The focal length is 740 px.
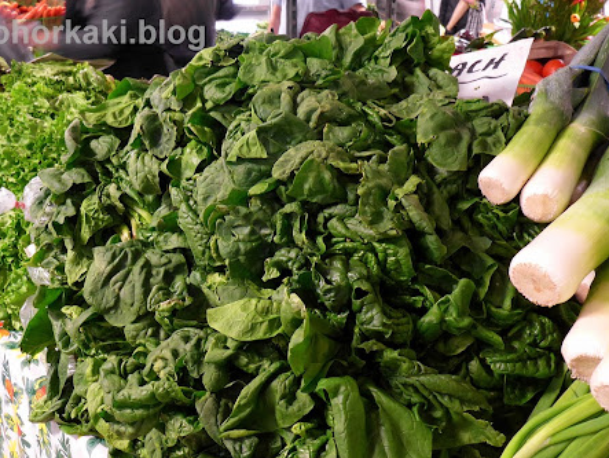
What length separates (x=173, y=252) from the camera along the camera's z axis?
1172 mm

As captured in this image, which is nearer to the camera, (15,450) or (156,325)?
(156,325)

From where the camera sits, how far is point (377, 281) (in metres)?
0.96

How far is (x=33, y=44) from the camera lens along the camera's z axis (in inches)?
151

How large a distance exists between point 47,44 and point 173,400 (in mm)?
3206

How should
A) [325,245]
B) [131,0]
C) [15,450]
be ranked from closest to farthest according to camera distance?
[325,245]
[15,450]
[131,0]

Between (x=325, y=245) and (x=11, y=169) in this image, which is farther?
(x=11, y=169)

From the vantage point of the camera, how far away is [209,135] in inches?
46.4

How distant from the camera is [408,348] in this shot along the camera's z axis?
97cm

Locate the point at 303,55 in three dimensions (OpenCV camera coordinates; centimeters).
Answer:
(0, -30, 126)

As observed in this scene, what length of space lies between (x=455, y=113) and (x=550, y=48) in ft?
6.89

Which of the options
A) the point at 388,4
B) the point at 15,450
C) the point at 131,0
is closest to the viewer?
the point at 15,450

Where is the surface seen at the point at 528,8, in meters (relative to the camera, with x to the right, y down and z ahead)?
(1.05, -1.04, 3.53)

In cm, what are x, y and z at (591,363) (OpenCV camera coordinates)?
(32, 15, 86)

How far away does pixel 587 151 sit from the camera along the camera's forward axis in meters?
1.02

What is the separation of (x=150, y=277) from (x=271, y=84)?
356mm

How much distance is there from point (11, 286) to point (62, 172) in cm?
40

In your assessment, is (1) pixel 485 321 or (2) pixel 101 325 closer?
(1) pixel 485 321

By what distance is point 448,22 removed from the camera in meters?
6.76

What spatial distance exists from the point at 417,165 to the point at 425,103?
102mm

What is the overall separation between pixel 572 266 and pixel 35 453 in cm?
120

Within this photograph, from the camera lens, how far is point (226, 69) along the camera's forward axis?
4.08 feet

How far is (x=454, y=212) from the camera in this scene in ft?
3.43
